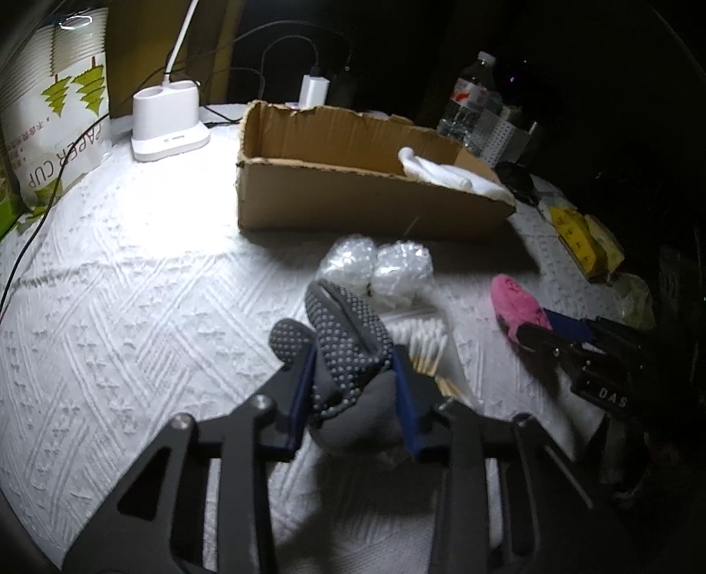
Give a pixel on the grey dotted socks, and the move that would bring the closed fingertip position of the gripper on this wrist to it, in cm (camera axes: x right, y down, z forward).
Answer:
(349,336), offset (0.0, -1.2, -1.5)

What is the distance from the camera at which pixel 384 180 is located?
0.581 ft

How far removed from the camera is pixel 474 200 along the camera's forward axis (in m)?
0.212

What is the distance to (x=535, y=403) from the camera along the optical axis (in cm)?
17.2

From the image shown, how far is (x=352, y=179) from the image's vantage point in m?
0.172

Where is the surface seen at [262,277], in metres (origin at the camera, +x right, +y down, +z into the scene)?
(-0.061, -0.005, 0.179)

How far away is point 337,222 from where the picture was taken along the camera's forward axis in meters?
0.213

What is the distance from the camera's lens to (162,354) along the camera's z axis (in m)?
0.124

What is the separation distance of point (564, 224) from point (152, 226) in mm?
579

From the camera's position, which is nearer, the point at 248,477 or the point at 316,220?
the point at 248,477

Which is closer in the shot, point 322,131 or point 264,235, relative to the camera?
point 264,235

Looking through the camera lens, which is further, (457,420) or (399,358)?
(399,358)

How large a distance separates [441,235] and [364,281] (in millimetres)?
131

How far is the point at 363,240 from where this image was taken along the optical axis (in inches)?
7.09

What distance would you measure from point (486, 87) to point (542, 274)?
1.117 feet

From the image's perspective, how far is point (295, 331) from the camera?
0.397 ft

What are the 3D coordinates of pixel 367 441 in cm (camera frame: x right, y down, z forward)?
(0.7, 6.2, 9.4)

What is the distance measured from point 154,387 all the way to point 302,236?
15.4cm
